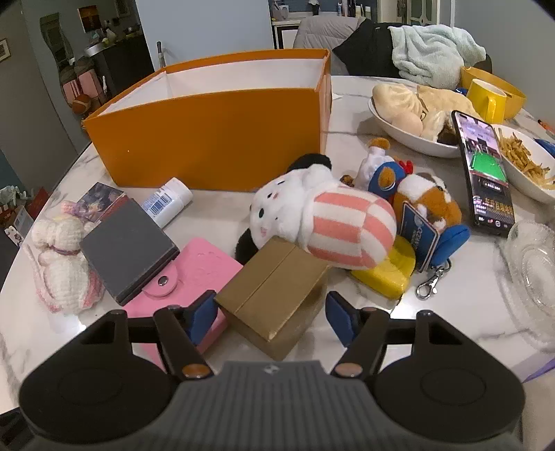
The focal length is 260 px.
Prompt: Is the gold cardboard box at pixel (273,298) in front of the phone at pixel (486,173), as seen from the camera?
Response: yes

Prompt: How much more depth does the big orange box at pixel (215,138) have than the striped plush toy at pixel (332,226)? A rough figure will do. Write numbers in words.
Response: eighty millimetres

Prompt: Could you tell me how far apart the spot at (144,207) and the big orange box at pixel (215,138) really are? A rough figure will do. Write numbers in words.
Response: one hundred seven millimetres

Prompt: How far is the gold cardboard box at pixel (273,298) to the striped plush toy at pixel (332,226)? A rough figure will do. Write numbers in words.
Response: fifty-five millimetres

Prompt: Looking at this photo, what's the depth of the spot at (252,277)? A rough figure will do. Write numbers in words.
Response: one hundred forty-seven millimetres

